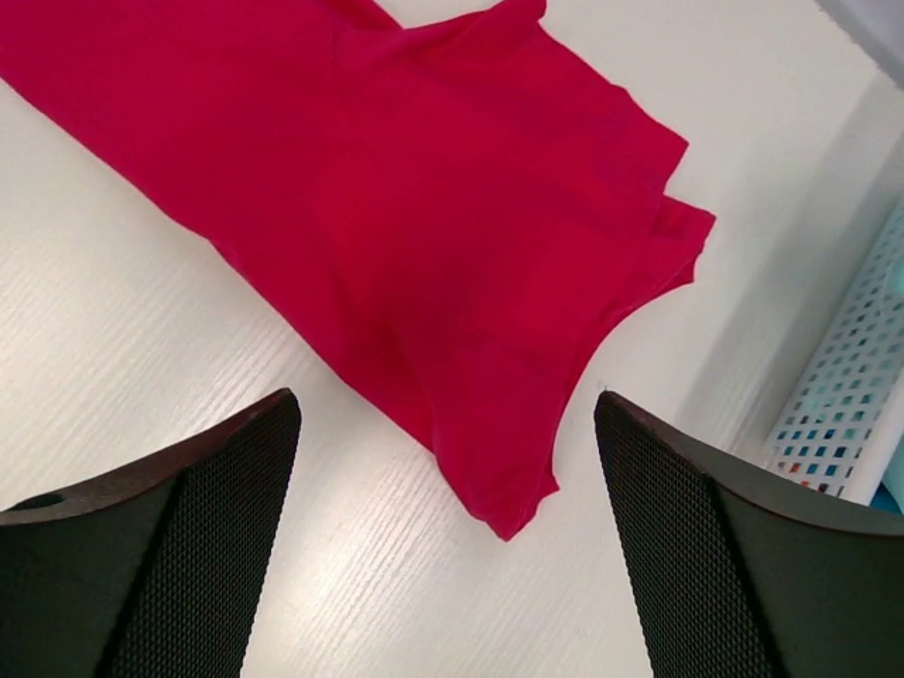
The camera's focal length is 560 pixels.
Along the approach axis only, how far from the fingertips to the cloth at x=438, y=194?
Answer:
167 mm
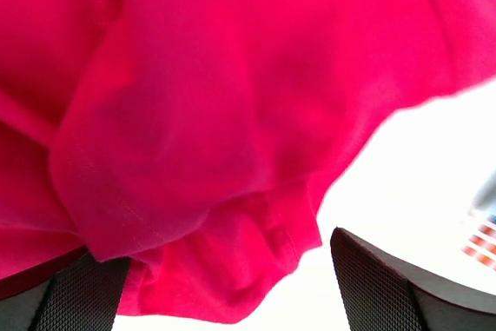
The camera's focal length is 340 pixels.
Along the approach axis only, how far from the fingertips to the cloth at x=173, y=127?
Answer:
7 mm
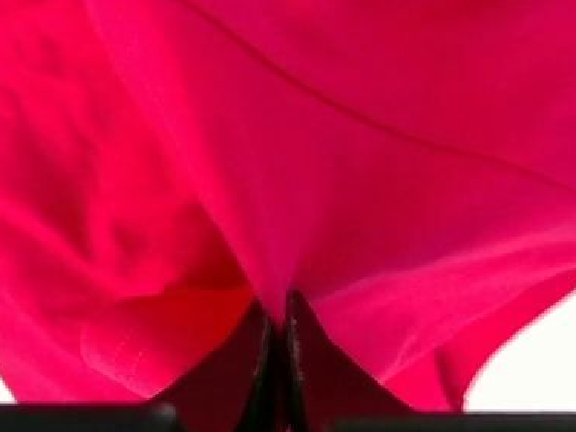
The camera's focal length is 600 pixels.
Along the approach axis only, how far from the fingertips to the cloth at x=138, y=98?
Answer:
78 mm
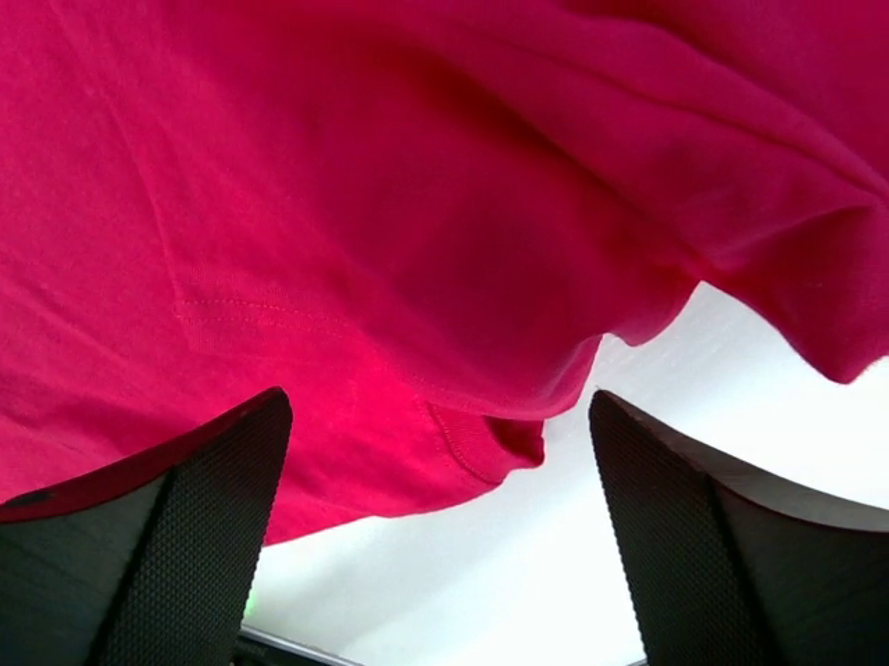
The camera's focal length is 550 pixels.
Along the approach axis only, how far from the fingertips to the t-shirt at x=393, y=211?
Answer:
33 mm
